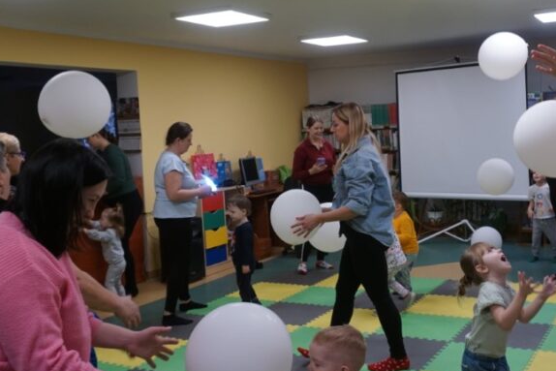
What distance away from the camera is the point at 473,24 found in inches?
265

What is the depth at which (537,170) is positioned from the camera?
8.69 ft

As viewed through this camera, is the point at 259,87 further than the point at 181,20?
Yes

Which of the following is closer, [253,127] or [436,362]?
[436,362]

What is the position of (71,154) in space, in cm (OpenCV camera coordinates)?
(-50, -8, 158)

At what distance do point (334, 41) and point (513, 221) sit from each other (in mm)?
3359

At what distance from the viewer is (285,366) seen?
1855mm

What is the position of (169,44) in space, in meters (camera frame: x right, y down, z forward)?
(-1.22, -1.62, 7.31)

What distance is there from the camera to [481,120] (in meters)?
7.83

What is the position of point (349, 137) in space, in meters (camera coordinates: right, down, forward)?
(0.42, -0.29, 3.66)

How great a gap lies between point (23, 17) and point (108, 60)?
1.23m

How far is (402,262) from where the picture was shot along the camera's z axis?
4.93m

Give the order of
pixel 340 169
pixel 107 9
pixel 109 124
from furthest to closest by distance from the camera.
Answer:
pixel 109 124
pixel 107 9
pixel 340 169

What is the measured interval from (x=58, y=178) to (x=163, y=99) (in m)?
5.88

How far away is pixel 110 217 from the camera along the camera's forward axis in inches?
216

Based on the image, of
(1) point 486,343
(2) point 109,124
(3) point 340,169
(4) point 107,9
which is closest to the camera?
(1) point 486,343

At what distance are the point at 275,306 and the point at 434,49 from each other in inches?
191

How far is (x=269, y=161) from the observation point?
8926mm

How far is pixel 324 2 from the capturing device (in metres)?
5.30

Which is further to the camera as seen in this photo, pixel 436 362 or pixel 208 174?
pixel 208 174

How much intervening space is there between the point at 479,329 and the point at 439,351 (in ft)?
5.54

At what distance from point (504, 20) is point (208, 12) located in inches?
128

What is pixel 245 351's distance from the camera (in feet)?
5.80
